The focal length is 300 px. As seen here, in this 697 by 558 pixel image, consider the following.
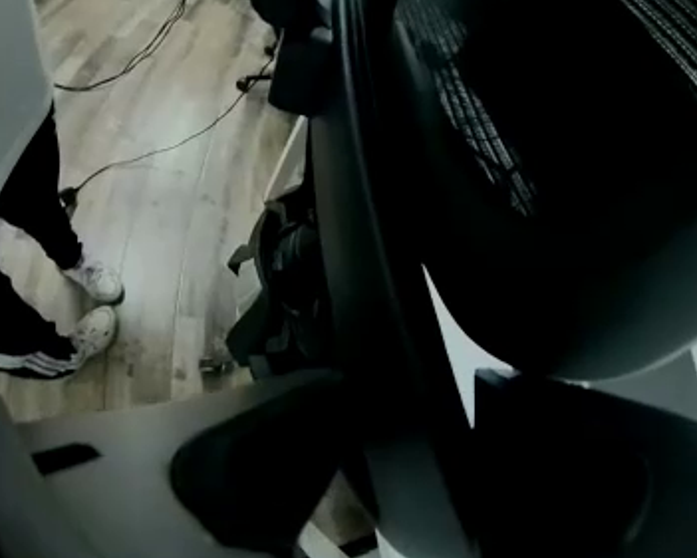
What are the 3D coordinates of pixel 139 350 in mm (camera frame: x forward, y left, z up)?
(808, 603, -219)

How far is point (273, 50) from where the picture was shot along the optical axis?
1.36 m

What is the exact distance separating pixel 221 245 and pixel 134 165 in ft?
1.41

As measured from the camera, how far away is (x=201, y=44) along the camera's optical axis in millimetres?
1170

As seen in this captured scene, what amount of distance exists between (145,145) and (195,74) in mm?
460

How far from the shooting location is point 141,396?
776 millimetres

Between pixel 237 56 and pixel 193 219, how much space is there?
0.94 metres

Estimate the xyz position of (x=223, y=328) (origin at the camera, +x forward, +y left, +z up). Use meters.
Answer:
(0.939, 0.393, -0.160)

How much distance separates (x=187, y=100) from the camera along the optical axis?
1.07 metres

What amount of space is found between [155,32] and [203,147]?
782 mm

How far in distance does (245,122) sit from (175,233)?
1.891ft

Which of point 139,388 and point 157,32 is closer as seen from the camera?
point 139,388

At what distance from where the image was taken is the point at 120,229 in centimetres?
85.9

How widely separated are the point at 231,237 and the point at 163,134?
1.626 feet

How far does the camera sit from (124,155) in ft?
2.98

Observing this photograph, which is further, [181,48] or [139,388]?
[181,48]

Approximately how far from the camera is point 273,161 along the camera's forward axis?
117.4 centimetres

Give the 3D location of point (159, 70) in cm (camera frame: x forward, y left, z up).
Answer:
(104.2, 86.7, 86.5)

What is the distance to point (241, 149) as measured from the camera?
1124 millimetres

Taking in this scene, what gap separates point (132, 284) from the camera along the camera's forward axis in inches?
33.13
